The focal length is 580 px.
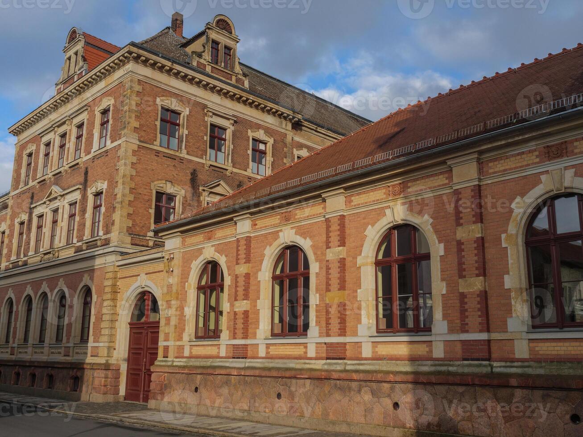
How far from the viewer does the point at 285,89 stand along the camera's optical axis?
33.8 m

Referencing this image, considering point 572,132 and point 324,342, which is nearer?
point 572,132

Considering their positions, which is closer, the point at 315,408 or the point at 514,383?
the point at 514,383

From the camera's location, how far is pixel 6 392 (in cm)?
2836

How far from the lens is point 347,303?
47.1ft

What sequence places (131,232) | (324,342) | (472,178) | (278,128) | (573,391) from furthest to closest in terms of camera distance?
(278,128) > (131,232) > (324,342) > (472,178) > (573,391)

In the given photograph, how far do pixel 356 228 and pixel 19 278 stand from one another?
22843mm

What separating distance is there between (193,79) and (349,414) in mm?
18476

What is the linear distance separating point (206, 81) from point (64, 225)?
380 inches

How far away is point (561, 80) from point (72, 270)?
70.1ft

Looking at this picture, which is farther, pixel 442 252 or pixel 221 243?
pixel 221 243

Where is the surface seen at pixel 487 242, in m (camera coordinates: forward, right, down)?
(11.91, 4.04, 0.50)

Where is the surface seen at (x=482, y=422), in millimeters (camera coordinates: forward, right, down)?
(10969, 3639, 3881)

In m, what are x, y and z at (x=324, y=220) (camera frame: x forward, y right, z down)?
(15.35, 0.89, 0.04)

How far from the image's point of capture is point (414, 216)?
523 inches

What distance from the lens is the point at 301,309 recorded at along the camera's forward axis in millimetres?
15719

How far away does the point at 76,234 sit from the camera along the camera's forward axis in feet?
87.6

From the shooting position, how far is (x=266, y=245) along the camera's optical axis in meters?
16.9

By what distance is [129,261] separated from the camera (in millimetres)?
22812

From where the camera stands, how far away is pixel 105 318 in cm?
2333

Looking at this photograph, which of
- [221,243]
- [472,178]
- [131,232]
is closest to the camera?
[472,178]

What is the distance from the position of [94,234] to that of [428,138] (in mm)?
16719

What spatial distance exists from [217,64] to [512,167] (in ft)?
64.8
